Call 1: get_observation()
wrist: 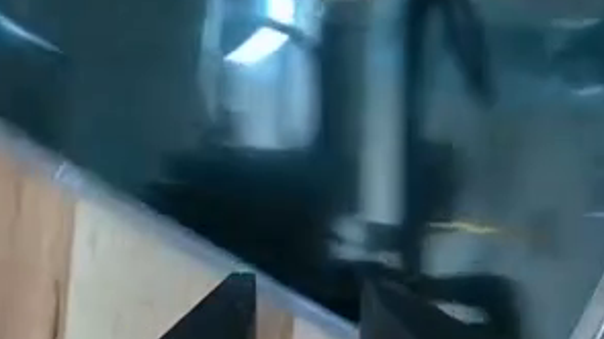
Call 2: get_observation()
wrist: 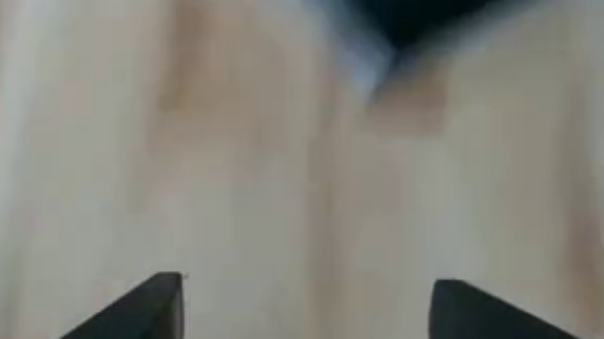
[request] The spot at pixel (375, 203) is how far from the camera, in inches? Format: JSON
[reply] {"value_in": 7.3}
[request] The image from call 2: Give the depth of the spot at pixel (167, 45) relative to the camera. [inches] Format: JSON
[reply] {"value_in": 7.6}
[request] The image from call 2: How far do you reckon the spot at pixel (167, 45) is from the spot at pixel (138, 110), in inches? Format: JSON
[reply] {"value_in": 0.9}
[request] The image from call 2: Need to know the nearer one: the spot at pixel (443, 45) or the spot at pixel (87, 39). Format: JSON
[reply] {"value": "spot at pixel (87, 39)"}
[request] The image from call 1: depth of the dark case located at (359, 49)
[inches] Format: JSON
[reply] {"value_in": 5.0}
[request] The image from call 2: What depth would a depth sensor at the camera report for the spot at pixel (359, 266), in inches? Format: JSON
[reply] {"value_in": 7.0}
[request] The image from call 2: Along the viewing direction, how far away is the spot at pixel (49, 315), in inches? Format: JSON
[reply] {"value_in": 6.0}
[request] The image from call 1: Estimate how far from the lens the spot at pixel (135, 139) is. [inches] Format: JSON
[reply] {"value_in": 4.8}
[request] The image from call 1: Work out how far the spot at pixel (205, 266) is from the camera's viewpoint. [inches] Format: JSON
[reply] {"value_in": 4.8}
